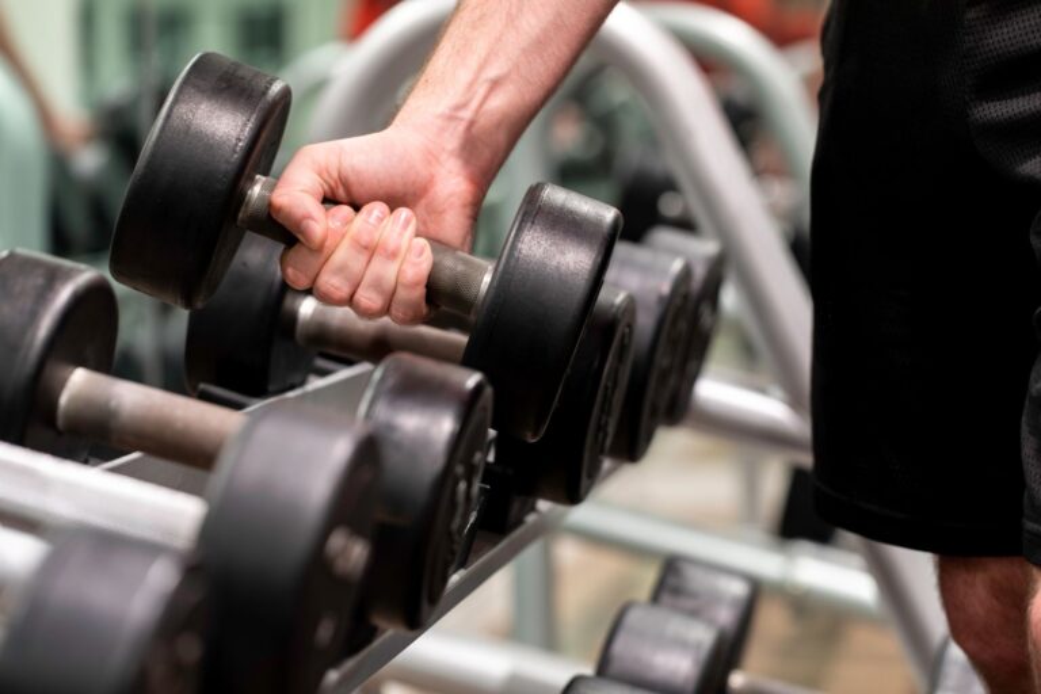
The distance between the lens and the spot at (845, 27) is 1.35 metres.
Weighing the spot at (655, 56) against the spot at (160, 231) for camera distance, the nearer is the spot at (160, 231).
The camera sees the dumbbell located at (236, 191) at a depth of 1.24 metres.
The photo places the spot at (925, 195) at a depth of 1.32 metres.
